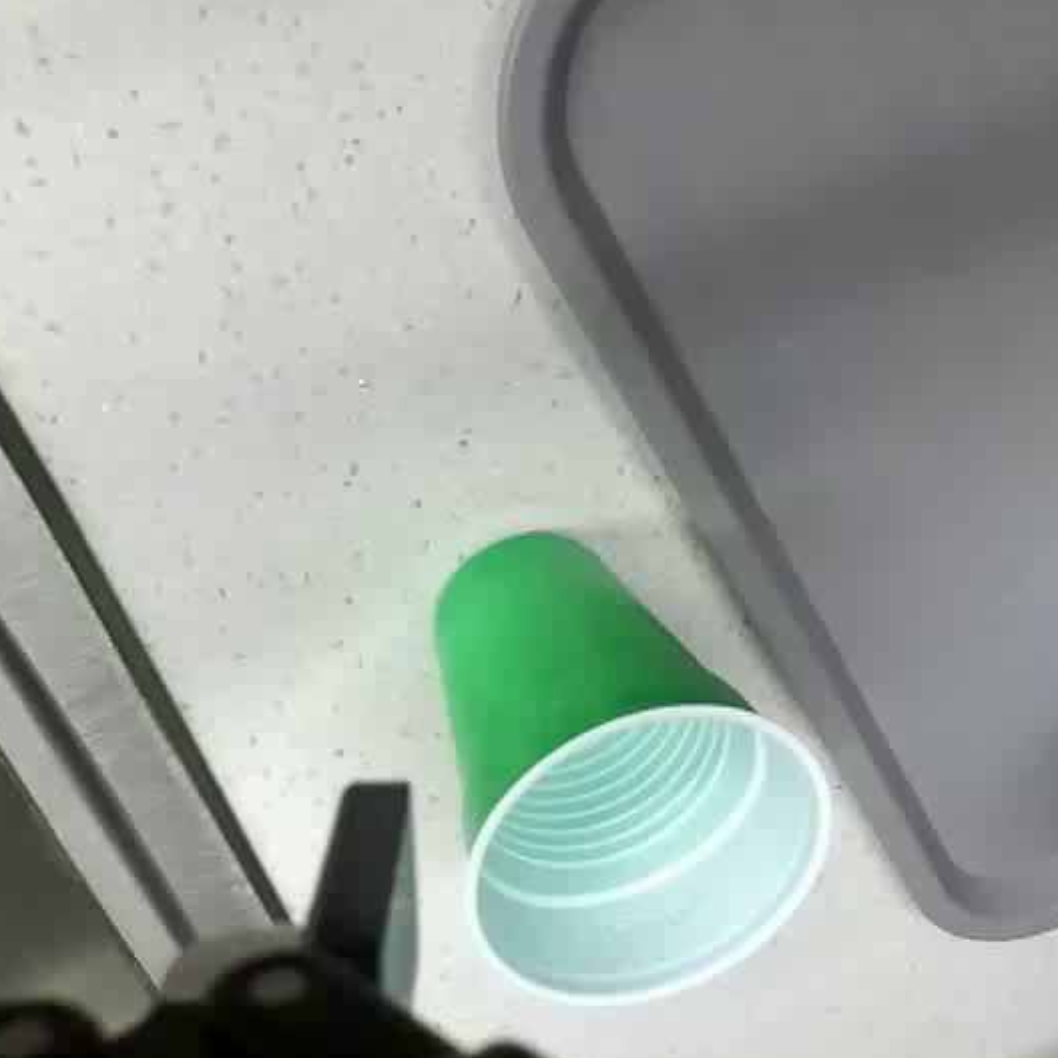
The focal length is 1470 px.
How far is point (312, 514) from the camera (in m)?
0.41
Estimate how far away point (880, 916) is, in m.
0.56
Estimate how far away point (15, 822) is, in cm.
47.5
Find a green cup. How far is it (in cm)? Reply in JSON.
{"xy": [649, 798], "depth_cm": 41.5}
